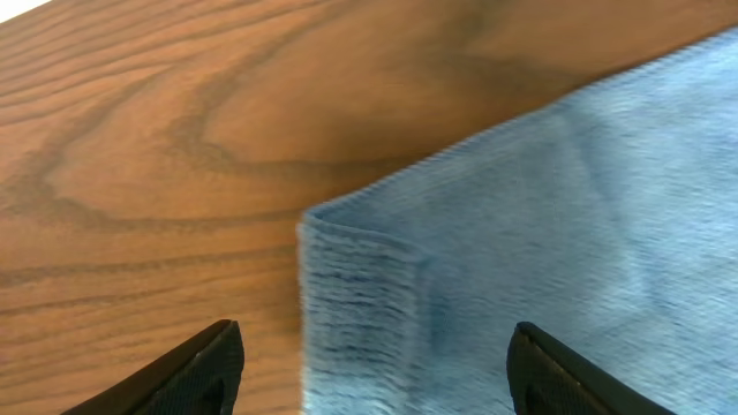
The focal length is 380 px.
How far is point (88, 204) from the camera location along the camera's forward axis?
0.548 ft

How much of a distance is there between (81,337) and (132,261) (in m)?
0.039

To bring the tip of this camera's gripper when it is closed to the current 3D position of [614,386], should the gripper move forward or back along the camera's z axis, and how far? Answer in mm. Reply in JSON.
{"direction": "back", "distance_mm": 33}

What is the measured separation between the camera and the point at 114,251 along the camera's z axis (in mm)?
160

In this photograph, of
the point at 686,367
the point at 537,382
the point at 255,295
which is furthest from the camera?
the point at 255,295

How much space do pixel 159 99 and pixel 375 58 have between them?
10.0cm

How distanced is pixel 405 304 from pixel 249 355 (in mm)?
62

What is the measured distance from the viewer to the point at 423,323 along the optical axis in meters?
0.125

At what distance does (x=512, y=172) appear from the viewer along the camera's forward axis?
12.6 centimetres

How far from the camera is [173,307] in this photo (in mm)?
149

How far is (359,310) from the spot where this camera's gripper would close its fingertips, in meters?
0.034

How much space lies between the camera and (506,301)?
0.119 m

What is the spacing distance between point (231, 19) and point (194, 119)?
48mm

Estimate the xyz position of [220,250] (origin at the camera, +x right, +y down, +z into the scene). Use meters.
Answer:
(-0.060, 0.017, 0.148)

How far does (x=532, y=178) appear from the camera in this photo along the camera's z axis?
4.91 inches

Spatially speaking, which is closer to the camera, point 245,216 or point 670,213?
point 670,213

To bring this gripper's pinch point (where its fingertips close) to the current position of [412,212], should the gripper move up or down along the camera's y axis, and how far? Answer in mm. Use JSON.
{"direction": "up", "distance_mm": 32}

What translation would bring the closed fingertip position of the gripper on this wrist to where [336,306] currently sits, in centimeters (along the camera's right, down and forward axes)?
(-1.2, 0.1, 3.6)

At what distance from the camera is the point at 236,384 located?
3.84 inches

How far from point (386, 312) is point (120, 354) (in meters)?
0.113

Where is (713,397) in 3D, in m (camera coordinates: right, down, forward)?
(0.096, 0.053, 0.104)

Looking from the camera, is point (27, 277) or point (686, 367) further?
point (27, 277)

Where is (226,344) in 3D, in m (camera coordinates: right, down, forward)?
(-0.035, 0.032, 0.089)

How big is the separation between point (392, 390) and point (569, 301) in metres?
0.063

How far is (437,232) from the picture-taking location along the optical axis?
5.04 inches

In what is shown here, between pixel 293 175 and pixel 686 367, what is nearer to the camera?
pixel 686 367

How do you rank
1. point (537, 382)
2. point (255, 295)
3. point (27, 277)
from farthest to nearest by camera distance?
point (27, 277) > point (255, 295) > point (537, 382)
